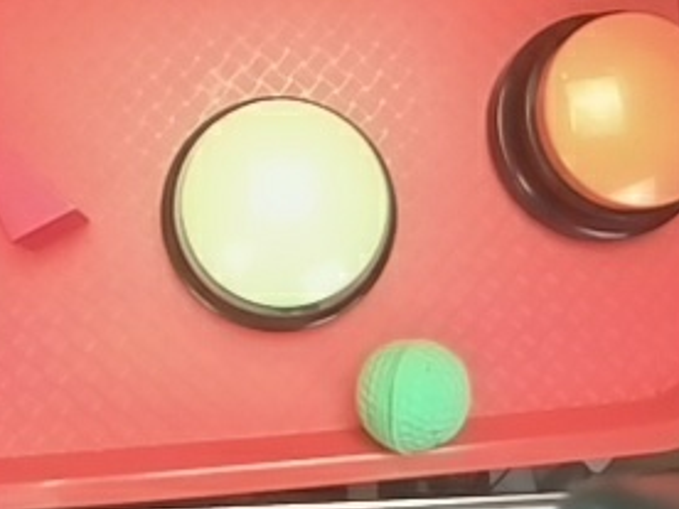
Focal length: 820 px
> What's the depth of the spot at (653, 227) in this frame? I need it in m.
0.333 metres.
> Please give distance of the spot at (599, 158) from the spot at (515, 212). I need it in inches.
Roughly 1.7 inches.
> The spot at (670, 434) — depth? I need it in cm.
Somewhere near 32.7 centimetres.
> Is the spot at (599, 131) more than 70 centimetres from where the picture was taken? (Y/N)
N
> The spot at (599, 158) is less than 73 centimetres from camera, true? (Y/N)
Y
